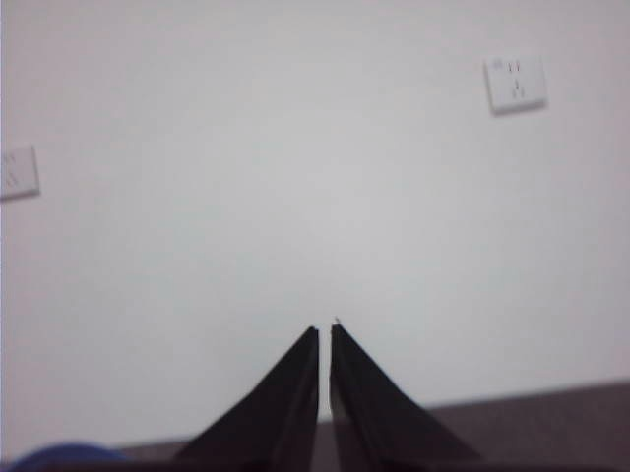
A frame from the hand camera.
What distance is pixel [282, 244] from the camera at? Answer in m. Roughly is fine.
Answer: 0.75
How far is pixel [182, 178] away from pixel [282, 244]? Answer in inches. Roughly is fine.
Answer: 8
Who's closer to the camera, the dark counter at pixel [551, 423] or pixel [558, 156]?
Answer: dark counter at pixel [551, 423]
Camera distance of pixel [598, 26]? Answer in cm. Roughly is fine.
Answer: 72
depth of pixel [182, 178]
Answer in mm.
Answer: 758
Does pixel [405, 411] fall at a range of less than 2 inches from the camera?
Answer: no
